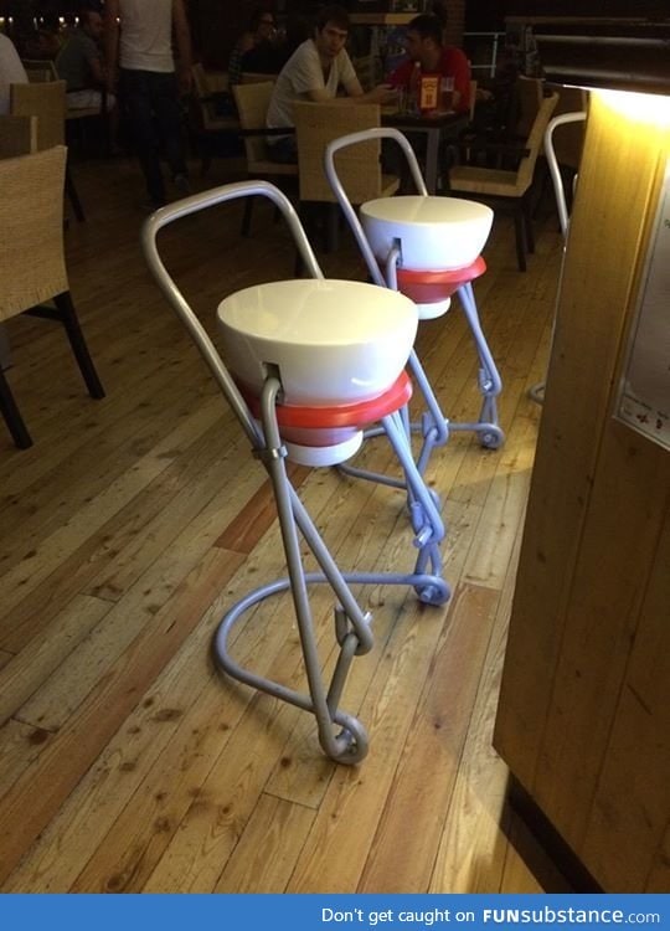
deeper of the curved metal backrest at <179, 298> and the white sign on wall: curved metal backrest
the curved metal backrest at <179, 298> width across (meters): 0.31
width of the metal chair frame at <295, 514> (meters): 0.47
